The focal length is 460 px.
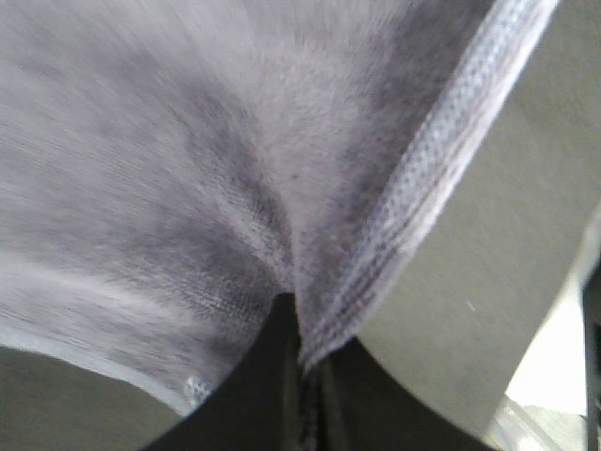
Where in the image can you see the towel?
(208,160)

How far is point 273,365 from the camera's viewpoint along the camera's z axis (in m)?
0.083

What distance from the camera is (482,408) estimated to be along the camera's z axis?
26.4 cm

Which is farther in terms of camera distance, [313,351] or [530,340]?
[530,340]

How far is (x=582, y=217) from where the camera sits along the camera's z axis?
0.237 meters

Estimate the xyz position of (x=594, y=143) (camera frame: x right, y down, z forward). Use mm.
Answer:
(141, -29, 222)

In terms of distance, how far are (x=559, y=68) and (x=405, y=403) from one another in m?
0.185

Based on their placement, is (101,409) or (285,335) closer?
(285,335)

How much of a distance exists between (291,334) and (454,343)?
175mm

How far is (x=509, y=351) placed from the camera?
25.5cm

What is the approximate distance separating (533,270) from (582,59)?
10.3 centimetres

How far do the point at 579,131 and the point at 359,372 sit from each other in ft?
0.632

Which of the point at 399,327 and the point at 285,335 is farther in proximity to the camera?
the point at 399,327

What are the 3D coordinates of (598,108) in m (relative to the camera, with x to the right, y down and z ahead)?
(0.138, -0.044, 0.215)

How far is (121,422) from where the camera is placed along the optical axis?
201 mm

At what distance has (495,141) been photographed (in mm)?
206

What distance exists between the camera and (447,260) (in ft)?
0.728

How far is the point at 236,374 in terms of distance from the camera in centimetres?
8.0
